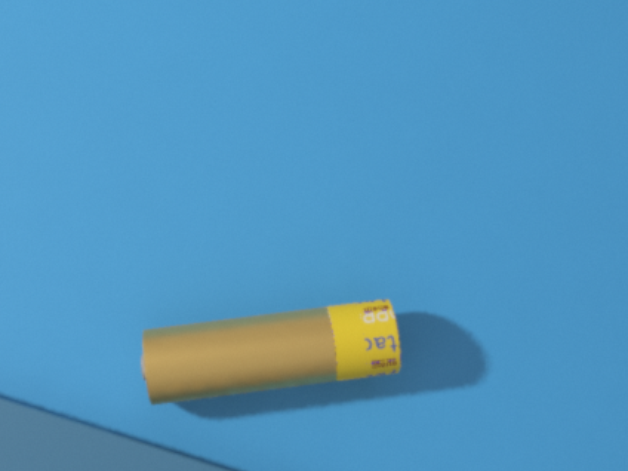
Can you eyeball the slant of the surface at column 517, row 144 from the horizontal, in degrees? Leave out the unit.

0

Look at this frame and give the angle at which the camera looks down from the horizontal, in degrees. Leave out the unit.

81

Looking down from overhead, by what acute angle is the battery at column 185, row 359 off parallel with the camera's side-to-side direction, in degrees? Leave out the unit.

8

